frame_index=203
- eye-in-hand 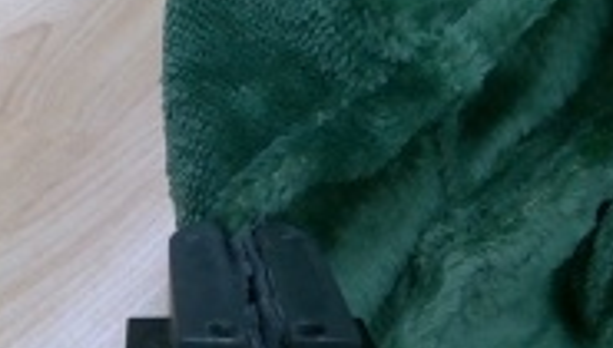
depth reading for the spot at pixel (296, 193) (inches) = 4.4
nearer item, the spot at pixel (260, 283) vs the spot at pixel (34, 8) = spot at pixel (260, 283)
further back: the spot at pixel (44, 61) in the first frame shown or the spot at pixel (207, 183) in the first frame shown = spot at pixel (44, 61) in the first frame shown
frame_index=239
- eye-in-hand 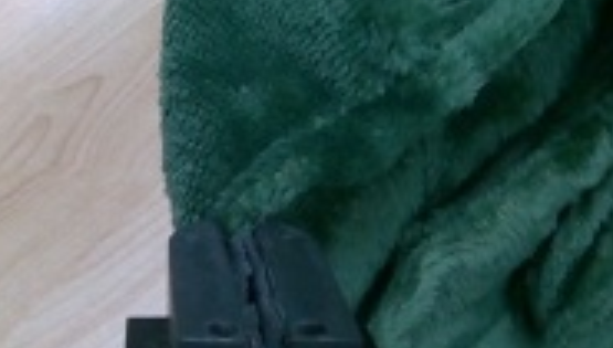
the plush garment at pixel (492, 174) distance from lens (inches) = 6.4
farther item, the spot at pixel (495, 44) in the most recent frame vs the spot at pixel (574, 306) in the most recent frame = spot at pixel (574, 306) in the most recent frame
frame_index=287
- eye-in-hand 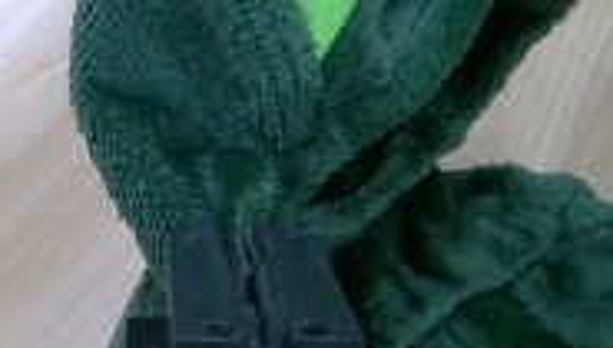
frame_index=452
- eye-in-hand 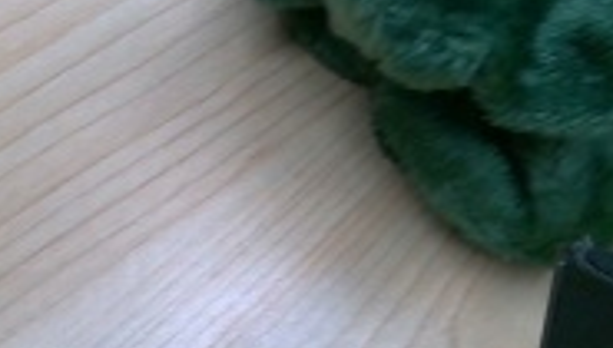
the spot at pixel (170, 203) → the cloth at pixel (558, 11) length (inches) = 3.0
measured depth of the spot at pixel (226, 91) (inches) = 6.4
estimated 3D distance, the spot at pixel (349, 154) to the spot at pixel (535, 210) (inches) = 1.6
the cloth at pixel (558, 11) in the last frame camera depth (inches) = 4.9
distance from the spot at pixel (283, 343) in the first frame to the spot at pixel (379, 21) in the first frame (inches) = 1.8
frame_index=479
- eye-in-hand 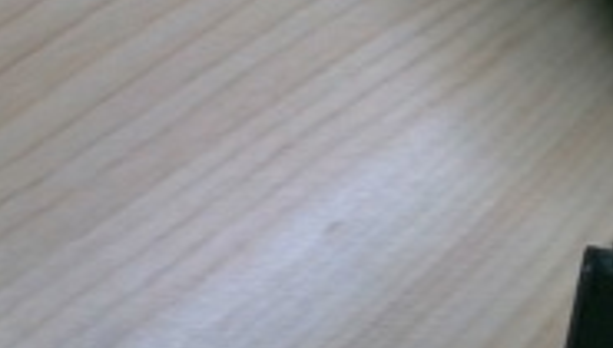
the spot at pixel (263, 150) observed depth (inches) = 6.0
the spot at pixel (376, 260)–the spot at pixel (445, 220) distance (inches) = 0.7
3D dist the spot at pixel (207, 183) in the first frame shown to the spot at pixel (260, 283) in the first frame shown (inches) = 1.0
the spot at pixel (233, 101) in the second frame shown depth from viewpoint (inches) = 4.1
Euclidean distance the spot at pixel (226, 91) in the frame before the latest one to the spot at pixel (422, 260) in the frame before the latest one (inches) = 2.2
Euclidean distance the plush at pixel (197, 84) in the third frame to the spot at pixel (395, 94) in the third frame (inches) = 1.6
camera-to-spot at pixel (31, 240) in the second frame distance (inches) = 9.1
